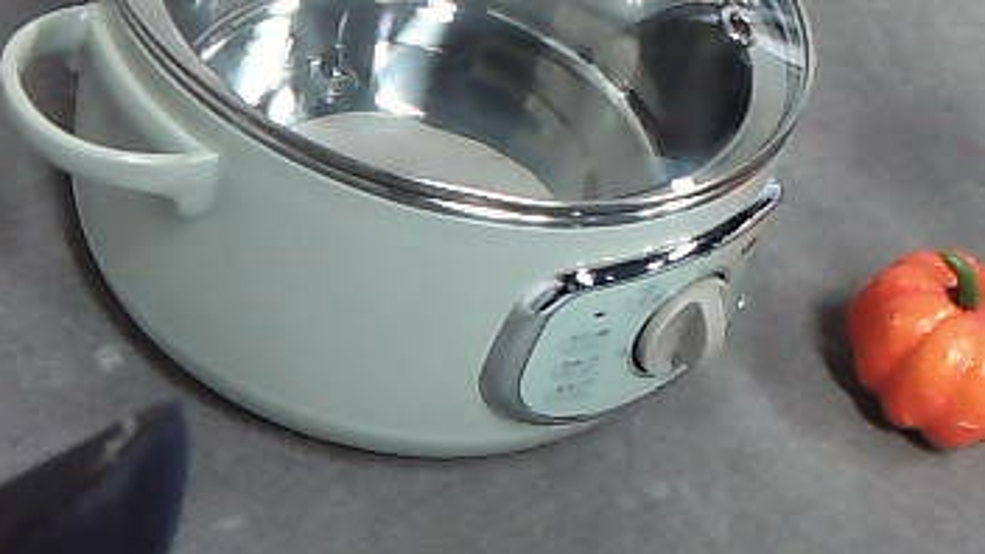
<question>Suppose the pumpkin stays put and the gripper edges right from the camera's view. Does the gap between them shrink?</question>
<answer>yes</answer>
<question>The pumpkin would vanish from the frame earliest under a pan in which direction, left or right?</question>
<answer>left</answer>
